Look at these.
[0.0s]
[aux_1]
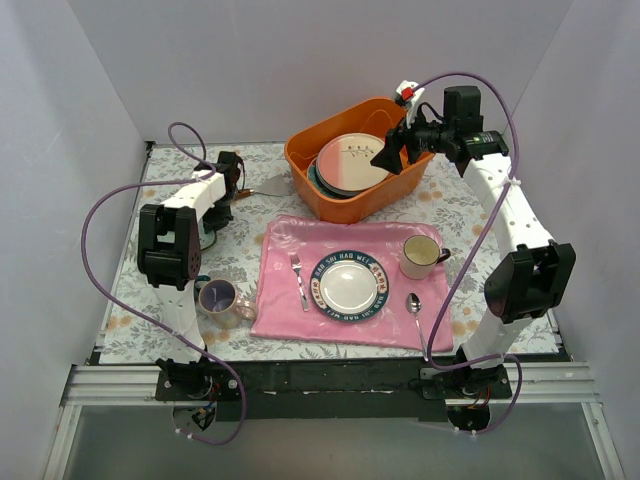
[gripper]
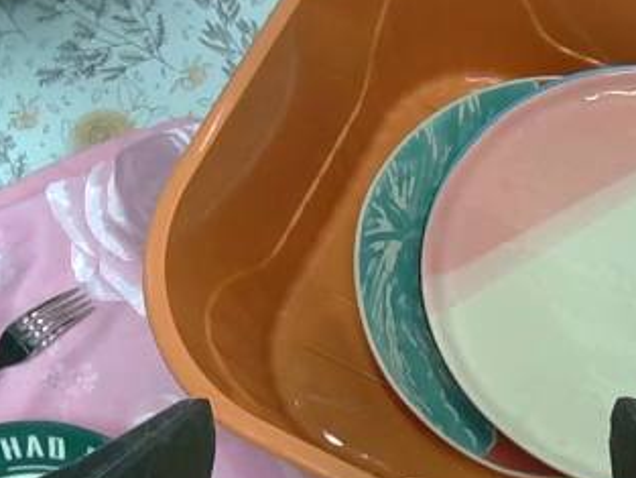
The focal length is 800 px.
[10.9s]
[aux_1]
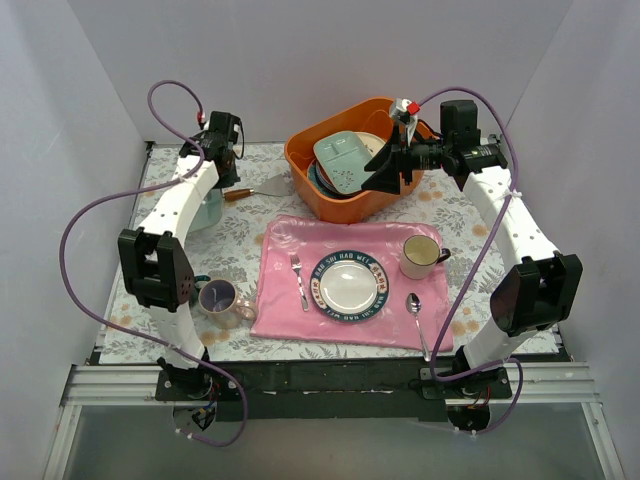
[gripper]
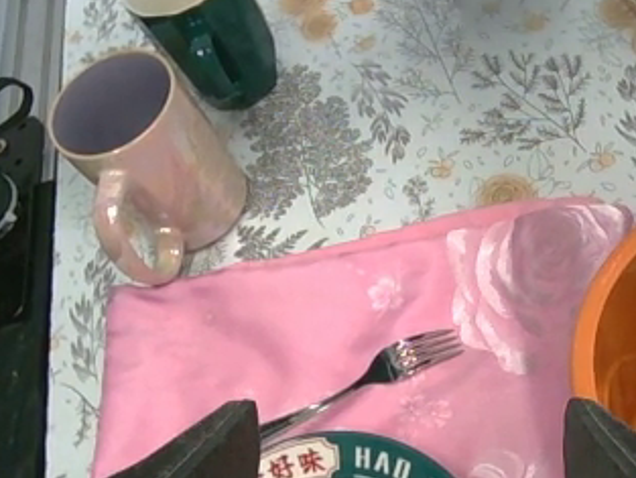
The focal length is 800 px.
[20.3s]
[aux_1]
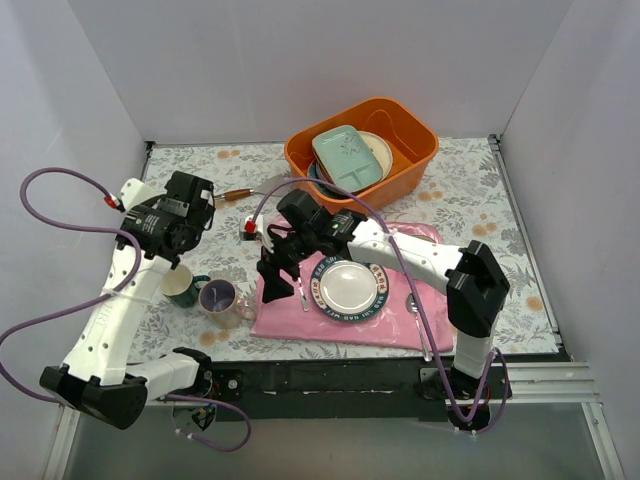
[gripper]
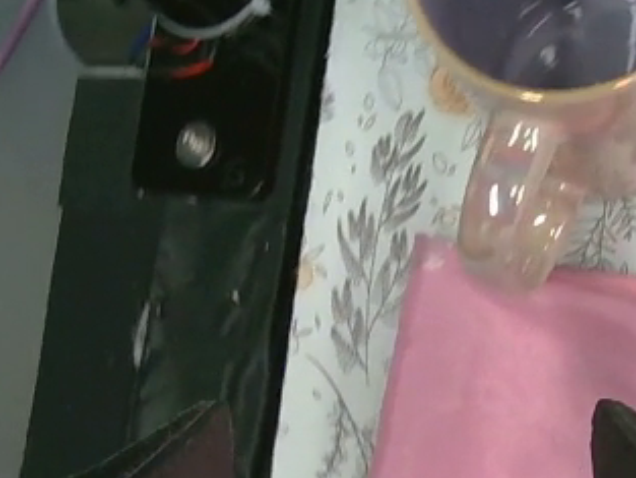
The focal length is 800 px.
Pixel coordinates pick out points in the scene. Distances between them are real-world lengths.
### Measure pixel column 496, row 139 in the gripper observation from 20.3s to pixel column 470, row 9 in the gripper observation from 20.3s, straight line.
5.7 cm

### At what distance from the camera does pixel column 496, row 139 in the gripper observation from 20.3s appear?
21.0 cm

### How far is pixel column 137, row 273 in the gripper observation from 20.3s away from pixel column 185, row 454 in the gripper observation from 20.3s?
26.6 cm

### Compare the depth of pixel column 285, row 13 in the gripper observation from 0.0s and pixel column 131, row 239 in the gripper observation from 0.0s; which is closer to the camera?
Pixel column 285, row 13 in the gripper observation from 0.0s

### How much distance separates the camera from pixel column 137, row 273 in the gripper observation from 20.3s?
37.8 cm

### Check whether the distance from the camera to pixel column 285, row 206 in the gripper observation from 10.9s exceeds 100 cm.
Nope

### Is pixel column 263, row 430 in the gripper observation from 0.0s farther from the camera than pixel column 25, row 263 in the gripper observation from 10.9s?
Nope

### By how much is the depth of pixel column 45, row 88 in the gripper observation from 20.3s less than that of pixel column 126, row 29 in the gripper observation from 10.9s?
32.7 cm

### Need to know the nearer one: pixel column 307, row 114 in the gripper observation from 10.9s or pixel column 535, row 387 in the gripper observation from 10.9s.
Pixel column 535, row 387 in the gripper observation from 10.9s

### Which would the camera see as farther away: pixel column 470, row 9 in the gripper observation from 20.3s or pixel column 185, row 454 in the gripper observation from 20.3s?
Pixel column 470, row 9 in the gripper observation from 20.3s

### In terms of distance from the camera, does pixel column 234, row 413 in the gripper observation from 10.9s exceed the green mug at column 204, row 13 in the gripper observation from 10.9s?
Nope

